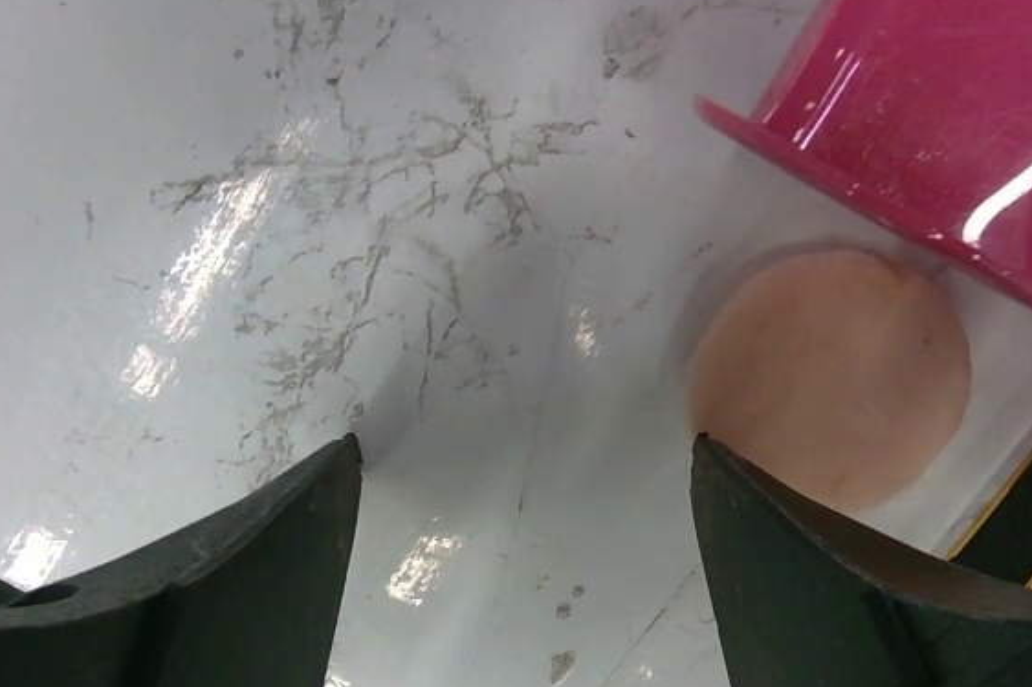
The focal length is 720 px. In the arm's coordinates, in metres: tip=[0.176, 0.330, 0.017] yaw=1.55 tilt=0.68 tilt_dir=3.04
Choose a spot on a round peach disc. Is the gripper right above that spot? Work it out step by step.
Round peach disc: at (833, 370)
Going straight down, the gripper lands at: (522, 448)
Offset right in the image ≈ 0.067 m
Offset up in the image ≈ 0.017 m
Image right, in the arm's axes = (cos(yaw), sin(yaw)) = (cos(1.55), sin(1.55)) = (0.021, 1.000)
Image up, in the arm's axes = (-sin(yaw), cos(yaw)) = (-1.000, 0.021)
Move = offset right × image right + offset up × image up = 0.067 × (0.021, 1.000) + 0.017 × (-1.000, 0.021) = (-0.016, 0.067) m
Target = tip + move = (0.176, 0.330) + (-0.016, 0.067) = (0.160, 0.397) m
Length of the move = √((-0.016)² + 0.067²) = 0.069 m
Lined up (within 0.02 m)? 0.069 ≥ 0.02, so no
